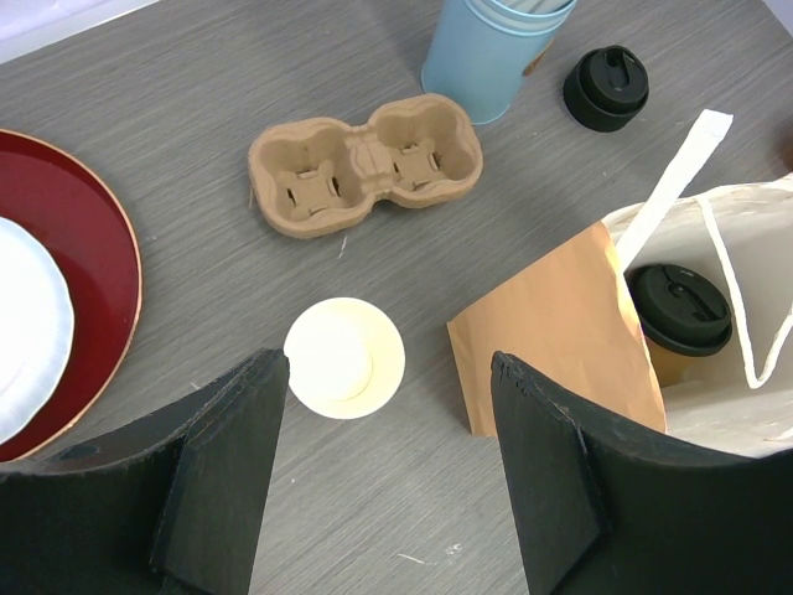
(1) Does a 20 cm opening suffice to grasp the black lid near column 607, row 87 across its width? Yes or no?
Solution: yes
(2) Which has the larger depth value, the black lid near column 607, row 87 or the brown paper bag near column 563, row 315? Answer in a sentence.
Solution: Measured from the camera, the farther of the black lid near column 607, row 87 and the brown paper bag near column 563, row 315 is the black lid.
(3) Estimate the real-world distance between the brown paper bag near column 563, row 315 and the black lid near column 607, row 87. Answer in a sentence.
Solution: Measured in 3D, the distance from the brown paper bag near column 563, row 315 to the black lid near column 607, row 87 is 14.8 in.
